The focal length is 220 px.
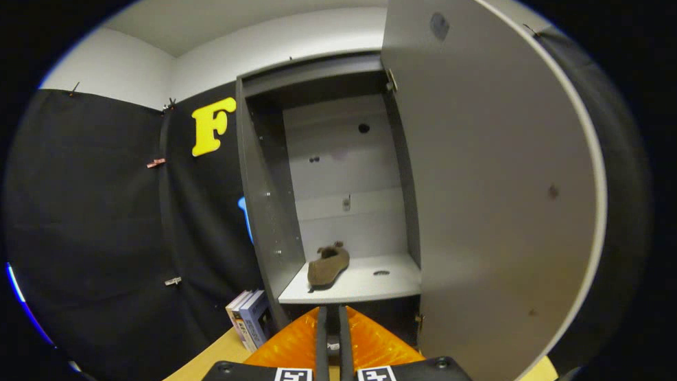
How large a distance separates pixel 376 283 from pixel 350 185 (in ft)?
1.153

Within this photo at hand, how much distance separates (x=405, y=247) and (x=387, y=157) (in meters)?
0.331

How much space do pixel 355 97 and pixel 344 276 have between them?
634 mm

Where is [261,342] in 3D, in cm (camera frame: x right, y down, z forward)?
(-25.4, 56.5, 54.6)

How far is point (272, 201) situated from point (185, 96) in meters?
1.223

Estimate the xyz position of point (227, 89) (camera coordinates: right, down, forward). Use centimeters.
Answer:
(-61.1, -67.9, 104.5)

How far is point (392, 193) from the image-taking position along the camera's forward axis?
0.681 metres

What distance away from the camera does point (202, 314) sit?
876 millimetres

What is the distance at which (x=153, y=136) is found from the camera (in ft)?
3.032

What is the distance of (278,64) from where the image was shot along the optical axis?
0.460m

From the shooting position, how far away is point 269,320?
64.1 cm

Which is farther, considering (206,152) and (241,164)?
(206,152)

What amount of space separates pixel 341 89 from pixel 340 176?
30.8 centimetres

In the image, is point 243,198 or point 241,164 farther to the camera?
point 243,198

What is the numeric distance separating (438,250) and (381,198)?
367 millimetres

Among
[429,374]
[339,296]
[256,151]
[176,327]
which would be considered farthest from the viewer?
[176,327]

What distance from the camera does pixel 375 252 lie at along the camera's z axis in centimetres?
69.2

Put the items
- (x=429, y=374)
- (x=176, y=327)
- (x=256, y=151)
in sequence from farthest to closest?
(x=176, y=327) → (x=256, y=151) → (x=429, y=374)

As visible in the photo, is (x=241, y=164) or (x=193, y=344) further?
(x=193, y=344)

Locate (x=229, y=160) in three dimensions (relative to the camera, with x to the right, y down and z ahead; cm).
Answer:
(-52.2, -18.0, 99.3)

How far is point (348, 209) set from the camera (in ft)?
2.310

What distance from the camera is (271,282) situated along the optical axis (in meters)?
0.450

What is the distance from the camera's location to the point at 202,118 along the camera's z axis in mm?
1020
